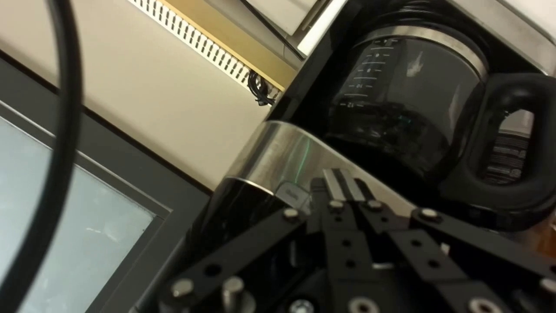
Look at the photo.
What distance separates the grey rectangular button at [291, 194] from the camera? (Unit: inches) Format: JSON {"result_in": 6.7}
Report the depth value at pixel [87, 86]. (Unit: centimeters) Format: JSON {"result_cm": 50.4}
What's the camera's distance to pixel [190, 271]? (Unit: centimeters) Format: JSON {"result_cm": 9.1}
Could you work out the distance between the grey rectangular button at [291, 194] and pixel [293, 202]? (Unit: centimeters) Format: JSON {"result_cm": 0.4}
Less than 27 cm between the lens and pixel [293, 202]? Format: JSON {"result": true}
